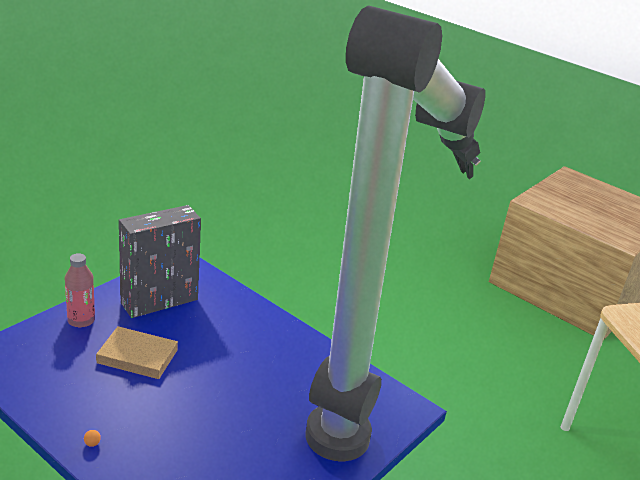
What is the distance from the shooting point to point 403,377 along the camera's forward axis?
266.6 centimetres

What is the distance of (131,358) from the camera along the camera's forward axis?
1.562 m

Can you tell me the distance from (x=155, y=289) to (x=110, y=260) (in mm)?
1414

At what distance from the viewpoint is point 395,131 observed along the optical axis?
43.02 inches

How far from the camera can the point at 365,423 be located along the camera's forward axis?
1.468m

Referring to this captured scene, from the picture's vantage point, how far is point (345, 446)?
4.642 feet

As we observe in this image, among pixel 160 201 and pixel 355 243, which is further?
pixel 160 201

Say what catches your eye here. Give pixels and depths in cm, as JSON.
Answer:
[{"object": "bottle", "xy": [79, 292], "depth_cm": 161.3}]

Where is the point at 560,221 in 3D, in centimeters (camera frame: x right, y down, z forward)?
(85.9, -6.6, 290.5)

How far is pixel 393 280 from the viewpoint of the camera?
10.298 ft

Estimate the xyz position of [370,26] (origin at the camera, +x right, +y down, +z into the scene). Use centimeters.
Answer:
(6.4, -26.9, 102.6)

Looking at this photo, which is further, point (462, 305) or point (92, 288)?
point (462, 305)

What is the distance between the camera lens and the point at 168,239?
1.650 metres

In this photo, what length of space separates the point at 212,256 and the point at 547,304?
1284mm

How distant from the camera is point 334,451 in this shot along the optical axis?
141.4 centimetres

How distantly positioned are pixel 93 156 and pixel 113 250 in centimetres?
79.2

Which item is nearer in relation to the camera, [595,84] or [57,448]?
[57,448]

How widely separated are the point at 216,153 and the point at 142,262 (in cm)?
229.3
